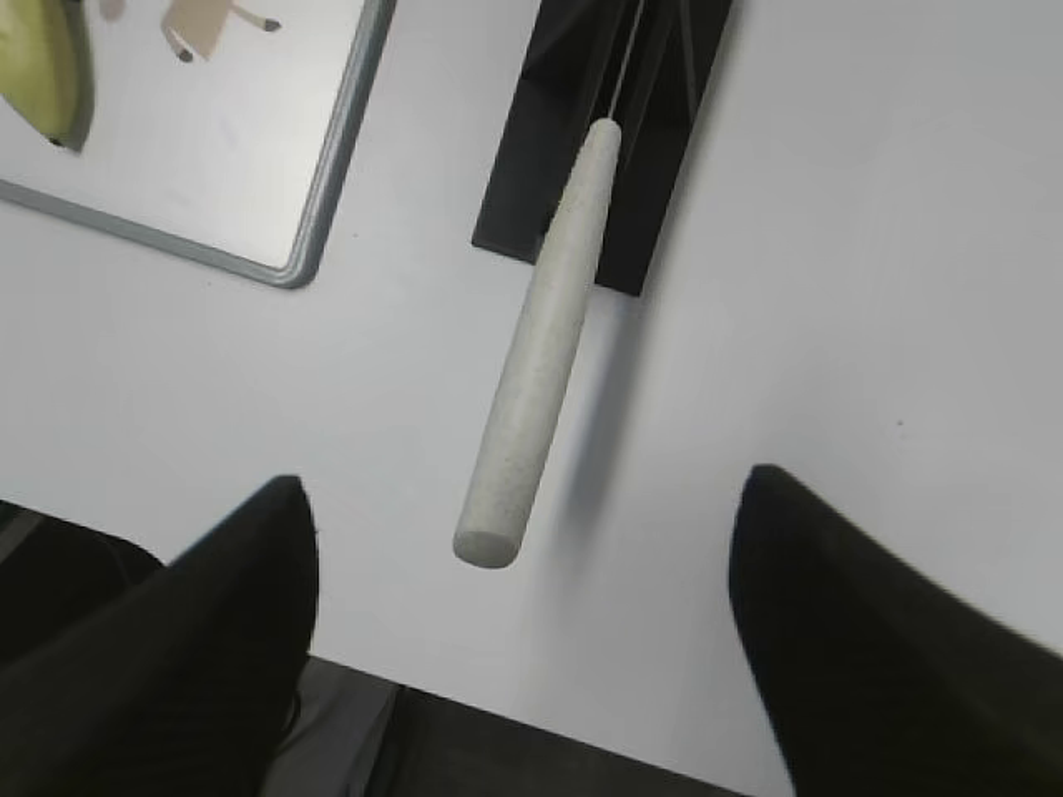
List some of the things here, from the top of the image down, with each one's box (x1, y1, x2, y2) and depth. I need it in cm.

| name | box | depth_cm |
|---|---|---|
| black holder block | [473, 0, 731, 296] | 30.2 |
| yellow banana | [0, 0, 80, 141] | 31.8 |
| white tray | [0, 0, 395, 287] | 34.7 |
| white tapered rod | [453, 118, 621, 568] | 21.6 |

